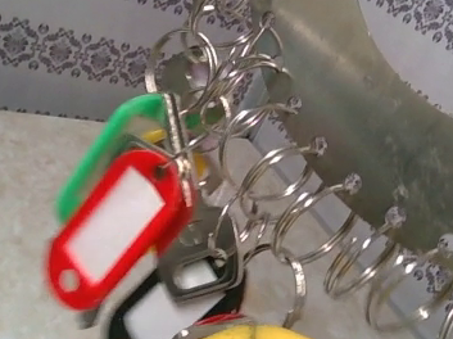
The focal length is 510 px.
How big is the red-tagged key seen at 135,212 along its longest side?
~1.8 inches.
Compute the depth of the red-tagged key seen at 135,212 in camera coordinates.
~4.8 inches.
